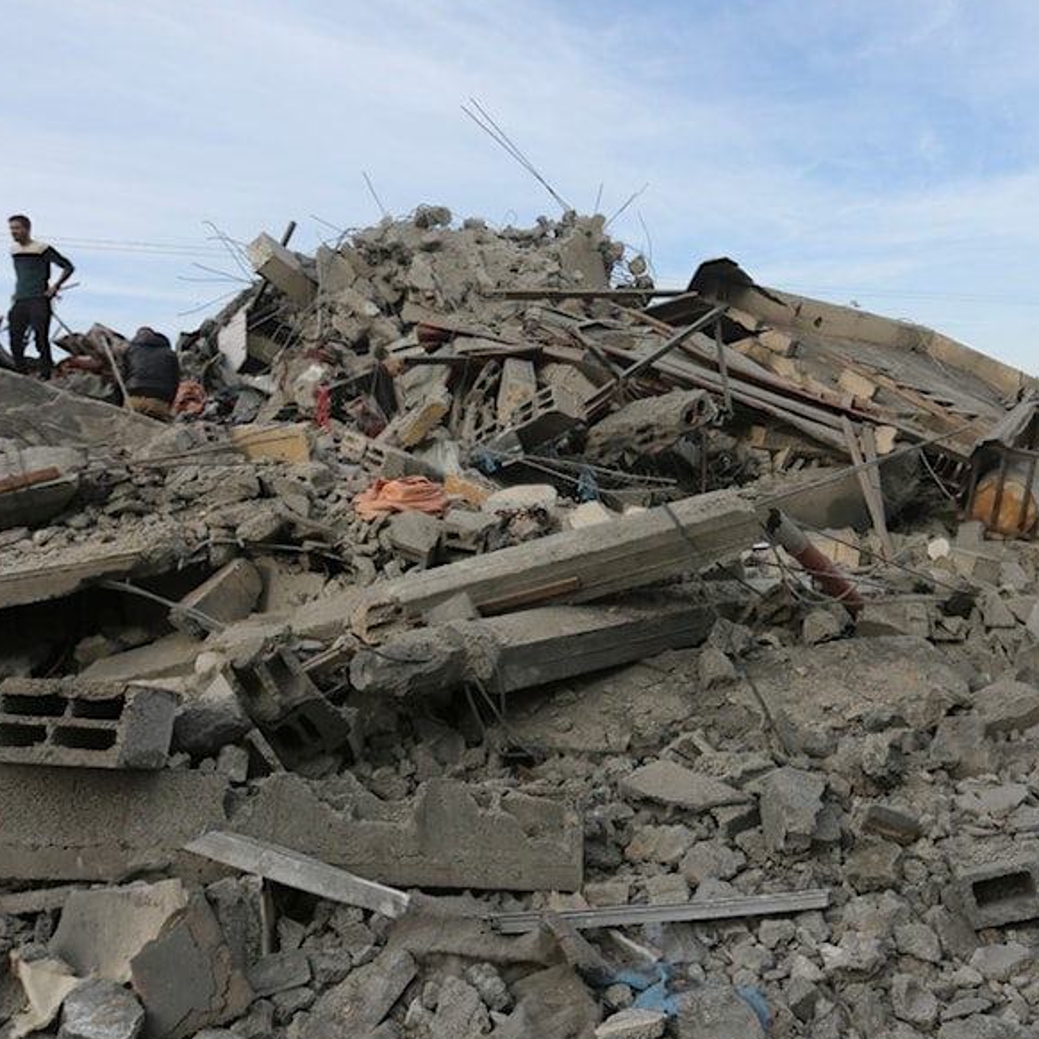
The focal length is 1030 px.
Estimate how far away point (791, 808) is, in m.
3.318
